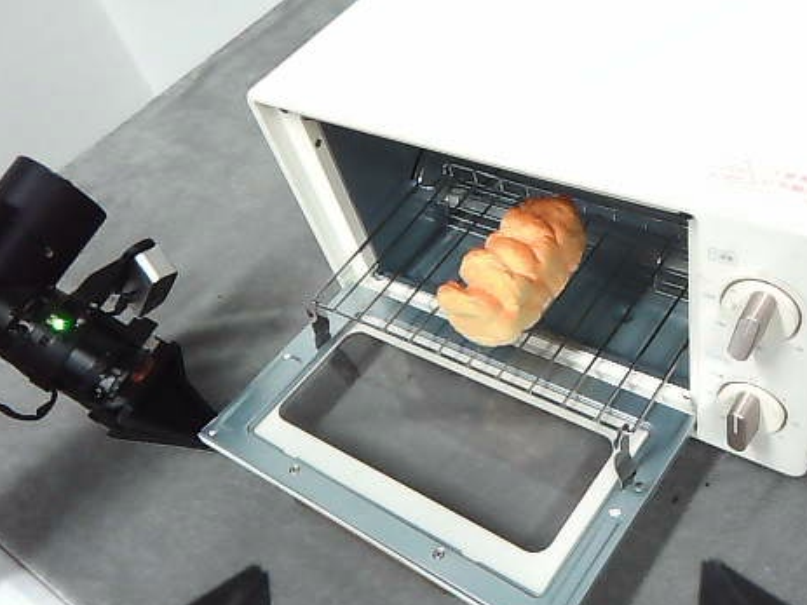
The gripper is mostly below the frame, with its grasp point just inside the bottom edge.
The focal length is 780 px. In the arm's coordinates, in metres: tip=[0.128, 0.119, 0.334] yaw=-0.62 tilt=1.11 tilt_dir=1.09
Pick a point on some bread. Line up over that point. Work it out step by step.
Bread: pixel (513, 269)
Where the gripper would land: below the picture
Error right in the picture ≈ -0.030 m
Error up in the picture ≈ 0.295 m
Picture right, in the arm's axes = (cos(yaw), sin(yaw)) = (cos(-0.62), sin(-0.62)) = (0.814, -0.581)
Picture up, in the arm's axes = (-sin(yaw), cos(yaw)) = (0.581, 0.814)
Move = error right × picture right + error up × picture up = -0.030 × (0.814, -0.581) + 0.295 × (0.581, 0.814) = (0.147, 0.258) m
New position = tip + move = (0.128, 0.119) + (0.147, 0.258) = (0.275, 0.377) m
Distance to move = √(0.147² + 0.258²) = 0.297 m
Lined up already (within 0.02 m)? 0.297 ≥ 0.02, so no
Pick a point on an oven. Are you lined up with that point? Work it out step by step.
Oven: pixel (642, 89)
Where the gripper would land: below the picture
Error right in the picture ≈ 0.054 m
Error up in the picture ≈ 0.321 m
Picture right, in the arm's axes = (cos(yaw), sin(yaw)) = (cos(-0.62), sin(-0.62)) = (0.814, -0.581)
Picture up, in the arm's axes = (-sin(yaw), cos(yaw)) = (0.581, 0.814)
Move = error right × picture right + error up × picture up = 0.054 × (0.814, -0.581) + 0.321 × (0.581, 0.814) = (0.230, 0.230) m
New position = tip + move = (0.128, 0.119) + (0.230, 0.230) = (0.358, 0.349) m
Distance to move = √(0.230² + 0.230²) = 0.325 m
Lined up (within 0.02 m)? 0.325 ≥ 0.02, so no
